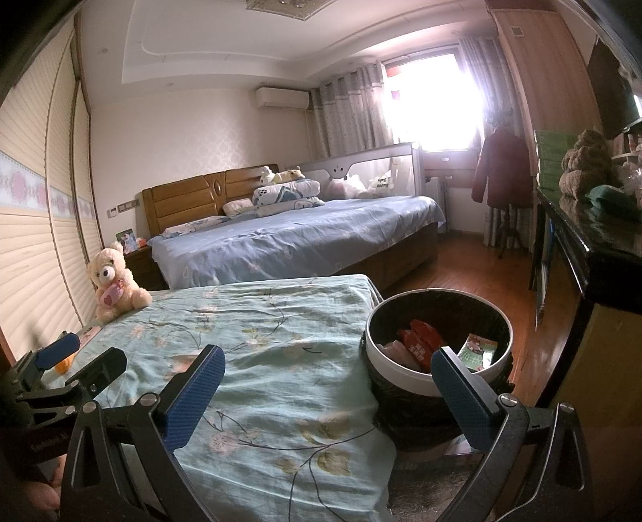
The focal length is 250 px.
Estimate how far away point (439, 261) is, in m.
1.859
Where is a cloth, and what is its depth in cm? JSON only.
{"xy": [271, 194], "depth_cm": 191.4}
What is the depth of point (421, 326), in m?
0.318
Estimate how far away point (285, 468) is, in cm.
16.0
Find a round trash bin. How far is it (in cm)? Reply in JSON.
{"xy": [413, 412], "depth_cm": 20.5}
